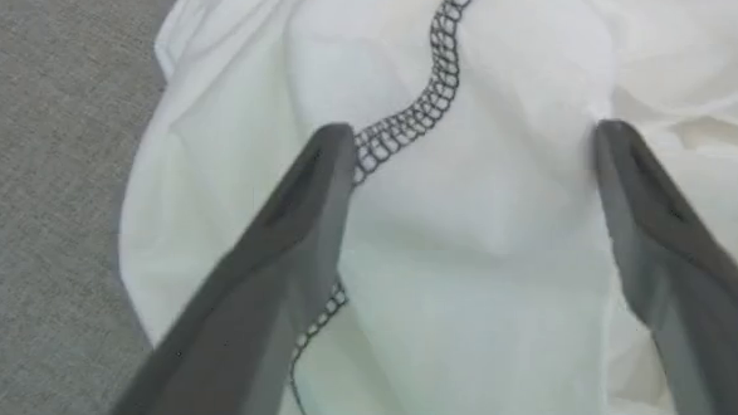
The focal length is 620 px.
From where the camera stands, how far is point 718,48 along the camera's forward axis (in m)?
0.15

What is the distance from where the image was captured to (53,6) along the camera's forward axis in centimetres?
21.8

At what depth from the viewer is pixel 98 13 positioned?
0.22 meters

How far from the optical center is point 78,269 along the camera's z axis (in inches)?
7.62

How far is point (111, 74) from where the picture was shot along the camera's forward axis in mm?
212

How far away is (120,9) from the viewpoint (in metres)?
0.22

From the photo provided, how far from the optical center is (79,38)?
21.5cm

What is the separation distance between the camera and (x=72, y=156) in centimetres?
20.3

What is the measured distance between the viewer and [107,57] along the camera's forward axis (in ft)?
0.70
